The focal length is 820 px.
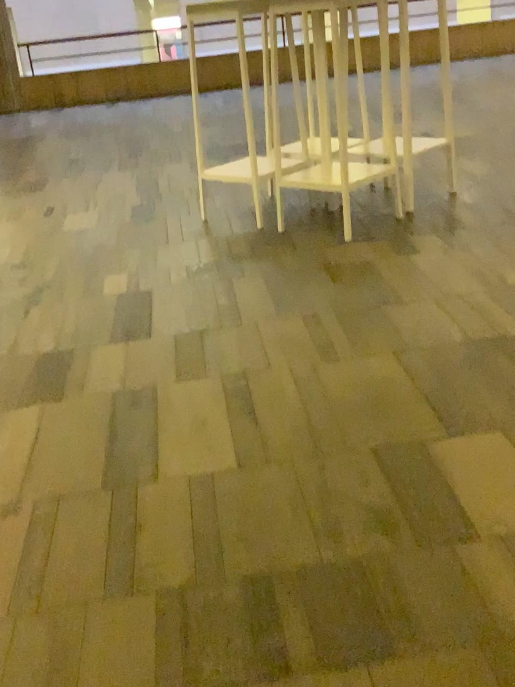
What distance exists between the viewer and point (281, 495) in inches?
83.2

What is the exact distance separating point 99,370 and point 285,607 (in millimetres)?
1441

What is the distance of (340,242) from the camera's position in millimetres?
4037

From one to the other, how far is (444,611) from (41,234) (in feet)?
12.1

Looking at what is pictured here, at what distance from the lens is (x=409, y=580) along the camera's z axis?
1.77m

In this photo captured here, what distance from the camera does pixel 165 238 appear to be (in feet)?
14.4

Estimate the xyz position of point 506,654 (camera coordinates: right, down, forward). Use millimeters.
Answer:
(468, 582, 1556)

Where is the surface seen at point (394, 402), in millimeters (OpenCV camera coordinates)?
(418, 178, 2517)

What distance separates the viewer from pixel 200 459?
2.31 meters

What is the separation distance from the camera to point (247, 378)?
2.77 meters

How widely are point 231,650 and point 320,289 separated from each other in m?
2.05

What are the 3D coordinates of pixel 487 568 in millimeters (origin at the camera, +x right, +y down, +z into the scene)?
(494, 484, 1779)

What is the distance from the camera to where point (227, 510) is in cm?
207

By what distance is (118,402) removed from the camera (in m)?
2.70

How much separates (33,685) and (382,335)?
5.82ft

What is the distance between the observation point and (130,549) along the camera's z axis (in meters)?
1.97

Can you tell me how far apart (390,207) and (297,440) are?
2.39 meters
